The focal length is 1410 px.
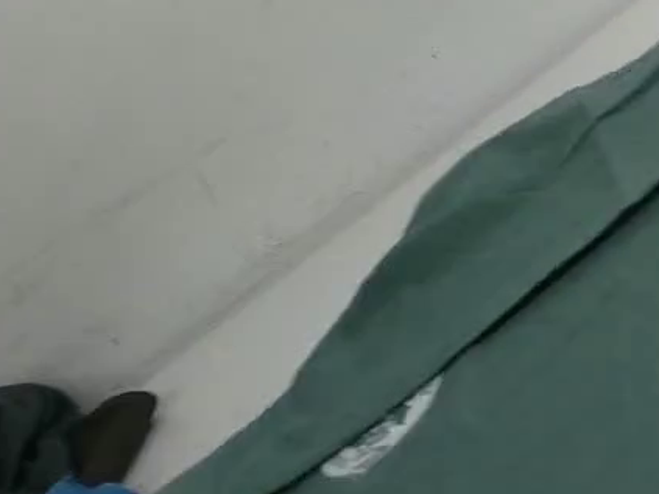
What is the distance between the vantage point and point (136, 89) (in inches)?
34.05

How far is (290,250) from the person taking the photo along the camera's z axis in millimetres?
928

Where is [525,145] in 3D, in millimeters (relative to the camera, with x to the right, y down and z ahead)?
(101, -53, 728)

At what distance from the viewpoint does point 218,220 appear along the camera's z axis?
923 millimetres

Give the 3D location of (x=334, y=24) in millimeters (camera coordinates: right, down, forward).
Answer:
(3, -130, 834)

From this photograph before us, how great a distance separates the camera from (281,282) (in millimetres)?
941

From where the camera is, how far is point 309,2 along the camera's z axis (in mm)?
826

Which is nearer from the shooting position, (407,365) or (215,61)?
(407,365)

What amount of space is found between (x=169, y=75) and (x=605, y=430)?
43.9 centimetres

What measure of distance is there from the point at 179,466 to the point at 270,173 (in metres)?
0.19

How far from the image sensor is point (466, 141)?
85.6cm

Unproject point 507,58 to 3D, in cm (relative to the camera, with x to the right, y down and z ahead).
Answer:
(10.6, -11.3, 84.0)

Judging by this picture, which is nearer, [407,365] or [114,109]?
[407,365]

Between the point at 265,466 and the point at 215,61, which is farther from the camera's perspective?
the point at 215,61

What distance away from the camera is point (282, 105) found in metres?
0.87

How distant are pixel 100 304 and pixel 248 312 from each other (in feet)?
0.33

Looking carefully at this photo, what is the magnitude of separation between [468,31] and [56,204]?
282mm

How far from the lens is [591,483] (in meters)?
0.48

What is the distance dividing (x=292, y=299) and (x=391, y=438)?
277 mm

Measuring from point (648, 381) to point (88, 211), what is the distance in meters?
0.50

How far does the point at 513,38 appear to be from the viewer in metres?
0.83
